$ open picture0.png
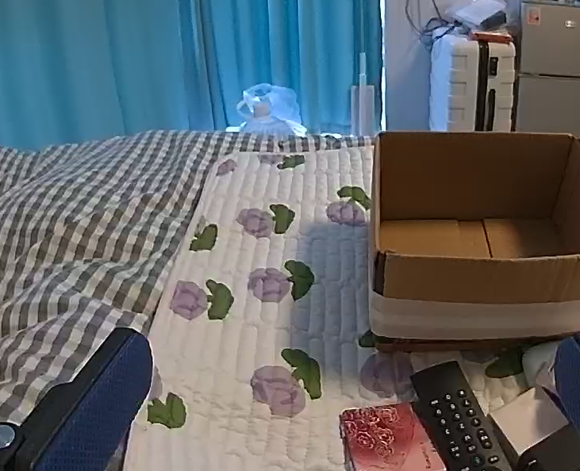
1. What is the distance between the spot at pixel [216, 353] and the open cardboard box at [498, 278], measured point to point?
Around 22.4 cm, point to point.
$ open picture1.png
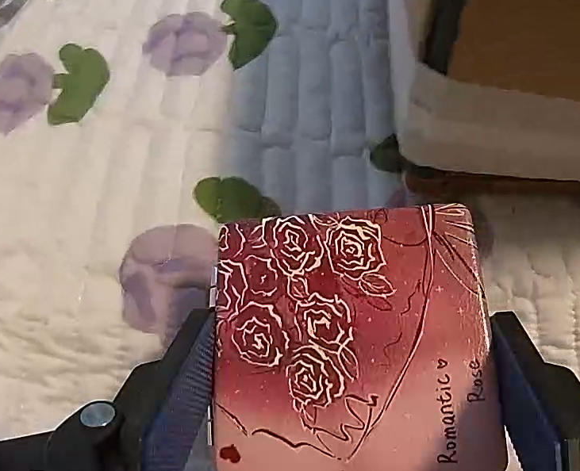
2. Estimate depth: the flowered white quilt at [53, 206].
It's 15.7 cm away.
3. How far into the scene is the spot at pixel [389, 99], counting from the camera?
Its depth is about 21.0 cm.
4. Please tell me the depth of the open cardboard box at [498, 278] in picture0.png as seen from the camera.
The camera is 32.9 cm from the open cardboard box at [498, 278] in picture0.png.
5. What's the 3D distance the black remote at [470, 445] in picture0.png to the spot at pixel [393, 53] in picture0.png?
208.3 cm or so.
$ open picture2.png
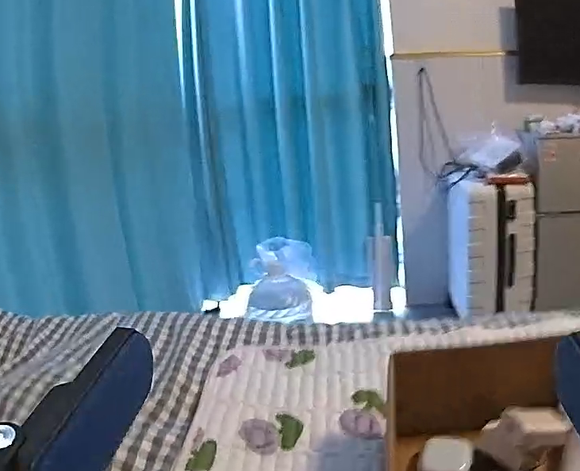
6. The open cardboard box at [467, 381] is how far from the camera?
About 41.8 cm.
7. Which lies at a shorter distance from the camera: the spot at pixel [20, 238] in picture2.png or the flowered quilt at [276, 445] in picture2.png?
The flowered quilt at [276, 445] in picture2.png is closer.
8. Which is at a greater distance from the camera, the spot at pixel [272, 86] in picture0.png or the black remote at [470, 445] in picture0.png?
The spot at pixel [272, 86] in picture0.png sits farther back.
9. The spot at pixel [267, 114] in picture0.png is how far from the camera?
Close to 172.4 cm.
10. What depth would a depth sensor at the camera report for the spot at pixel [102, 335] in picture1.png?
About 14.3 cm from the camera.
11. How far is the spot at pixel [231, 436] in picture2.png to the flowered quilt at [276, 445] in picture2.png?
4.5 cm
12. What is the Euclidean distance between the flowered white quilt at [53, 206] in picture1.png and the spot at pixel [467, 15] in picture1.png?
Around 14.4 cm, point to point.
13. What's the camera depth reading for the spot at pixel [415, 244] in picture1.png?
Somewhere near 11.8 cm.
